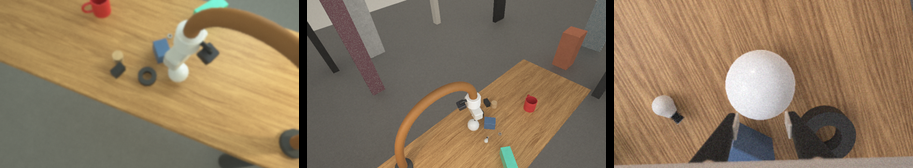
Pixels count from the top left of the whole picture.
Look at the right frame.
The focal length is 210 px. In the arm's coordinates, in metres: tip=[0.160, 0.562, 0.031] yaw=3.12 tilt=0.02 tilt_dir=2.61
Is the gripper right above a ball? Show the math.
Ball: pixel (760, 85)
Spot straight below the gripper: (760, 99)
Gap right in the picture: about 0.000 m
Gap up in the picture: about 0.012 m
Picture right, in the arm's axes = (cos(yaw), sin(yaw)) = (cos(3.12), sin(3.12)) = (-1.000, 0.022)
Picture up, in the arm's axes = (-sin(yaw), cos(yaw)) = (-0.022, -1.000)
Move = gap right * picture right + gap up * picture up = 0.000 * (-1.000, 0.022) + 0.012 * (-0.022, -1.000) = (0.000, -0.012) m
New position = tip + move = (0.160, 0.562) + (0.000, -0.012) = (0.160, 0.550) m
Length of the move = sqrt(0.000^2 + (-0.012)^2) = 0.012 m
Lined up (within 0.02 m)? 0.012 < 0.02, so yes
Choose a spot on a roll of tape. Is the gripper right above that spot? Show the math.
Roll of tape: pixel (835, 119)
Spot straight below the gripper: (760, 99)
Gap right in the picture: about 0.082 m
Gap up in the picture: about -0.044 m
Picture right, in the arm's axes = (cos(yaw), sin(yaw)) = (cos(3.12), sin(3.12)) = (-1.000, 0.022)
Picture up, in the arm's axes = (-sin(yaw), cos(yaw)) = (-0.022, -1.000)
Move = gap right * picture right + gap up * picture up = 0.082 * (-1.000, 0.022) + (-0.044) * (-0.022, -1.000) = (-0.081, 0.046) m
New position = tip + move = (0.160, 0.562) + (-0.081, 0.046) = (0.079, 0.608) m
Length of the move = sqrt((-0.081)^2 + 0.046^2) = 0.093 m
Lined up (within 0.02 m)? 0.093 >= 0.02, so no
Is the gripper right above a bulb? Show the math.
Bulb: pixel (666, 109)
Spot straight below the gripper: (760, 99)
Gap right in the picture: about -0.098 m
Gap up in the picture: about -0.025 m
Picture right, in the arm's axes = (cos(yaw), sin(yaw)) = (cos(3.12), sin(3.12)) = (-1.000, 0.022)
Picture up, in the arm's axes = (-sin(yaw), cos(yaw)) = (-0.022, -1.000)
Move = gap right * picture right + gap up * picture up = -0.098 * (-1.000, 0.022) + (-0.025) * (-0.022, -1.000) = (0.099, 0.023) m
New position = tip + move = (0.160, 0.562) + (0.099, 0.023) = (0.259, 0.585) m
Length of the move = sqrt(0.099^2 + 0.023^2) = 0.102 m
Lined up (within 0.02 m)? 0.102 >= 0.02, so no
